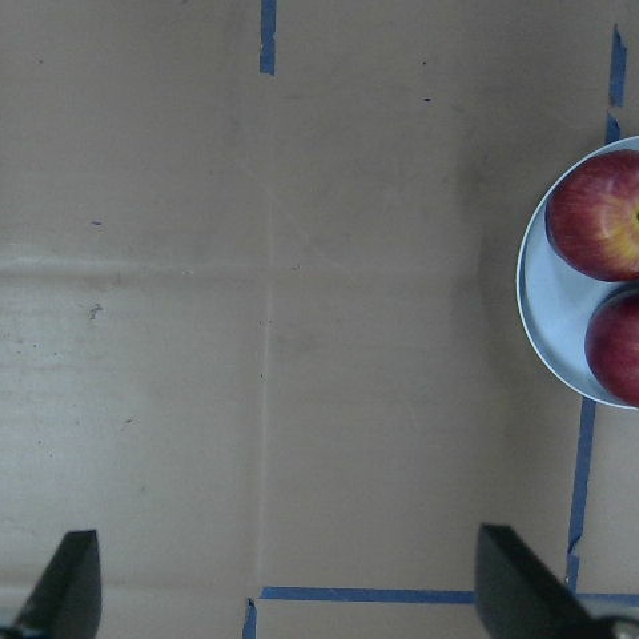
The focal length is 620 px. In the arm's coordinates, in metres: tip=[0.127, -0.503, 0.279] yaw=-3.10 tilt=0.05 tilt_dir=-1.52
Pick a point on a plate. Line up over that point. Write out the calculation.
Plate: pixel (559, 298)
Spot straight below the gripper: (259, 381)
Gap right in the picture ≈ 0.205 m
Gap up in the picture ≈ 0.056 m
Picture right, in the arm's axes = (cos(yaw), sin(yaw)) = (cos(-3.10), sin(-3.10)) = (-0.999, -0.042)
Picture up, in the arm's axes = (-sin(yaw), cos(yaw)) = (0.042, -0.999)
Move = gap right · picture right + gap up · picture up = 0.205 · (-0.999, -0.042) + 0.056 · (0.042, -0.999) = (-0.202, -0.065) m
Target = tip + move = (0.127, -0.503) + (-0.202, -0.065) = (-0.075, -0.568) m
Distance to move = √((-0.202)² + (-0.065)²) = 0.212 m
Lined up before moving (within 0.02 m)? 0.212 ≥ 0.02, so no
